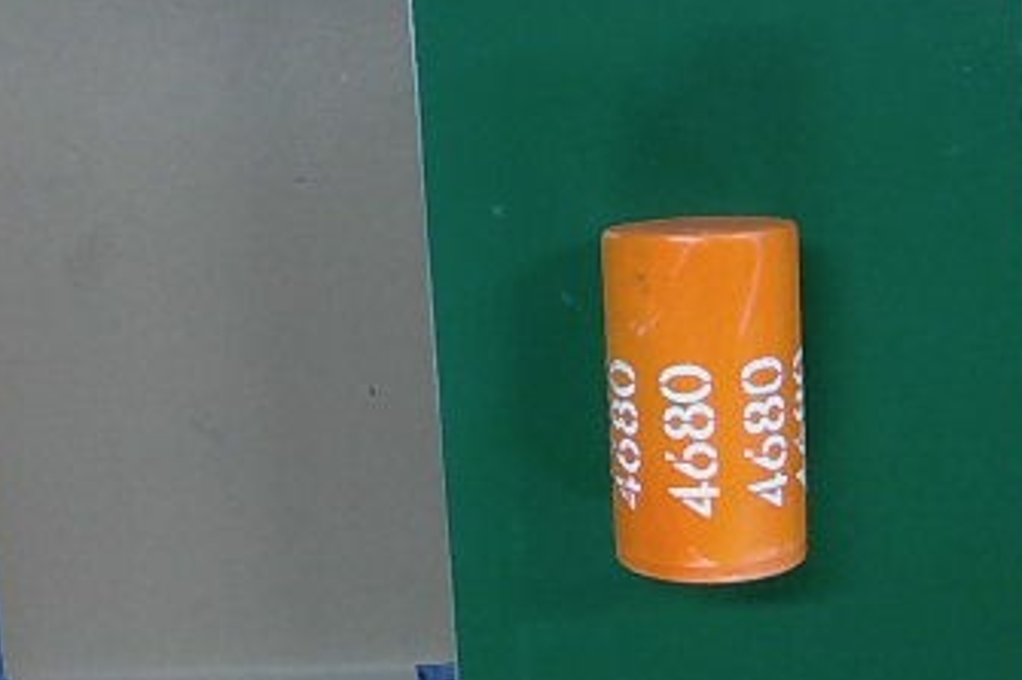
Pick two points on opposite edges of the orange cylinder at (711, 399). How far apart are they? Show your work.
Physical size ≈ 4.6 cm
Edge pixels: (607, 403), (799, 396)
Size in the image = √((799 − 607)² + (403 − 396)²) = 192 px
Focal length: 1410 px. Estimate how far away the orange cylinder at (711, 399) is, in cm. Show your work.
Depth = focal length × physical size ÷ size in the image = 1410 × 4.6 ÷ 192 = 33.8 cm
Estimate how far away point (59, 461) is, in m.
0.437
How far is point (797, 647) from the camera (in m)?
0.362
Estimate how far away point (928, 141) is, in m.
0.343
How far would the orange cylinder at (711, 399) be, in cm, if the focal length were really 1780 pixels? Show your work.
Depth = focal length × physical size ÷ size in the image = 1780 × 4.6 ÷ 192 = 42.6 cm
